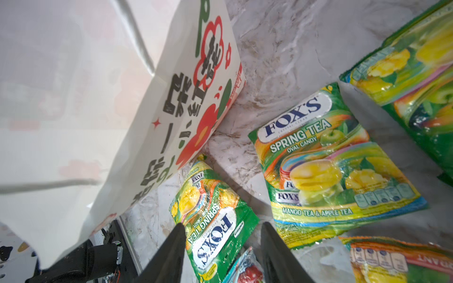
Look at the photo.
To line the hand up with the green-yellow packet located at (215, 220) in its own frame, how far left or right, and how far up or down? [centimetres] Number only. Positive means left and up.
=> +0.9, -12.7
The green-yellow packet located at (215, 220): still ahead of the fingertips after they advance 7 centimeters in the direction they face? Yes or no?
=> yes
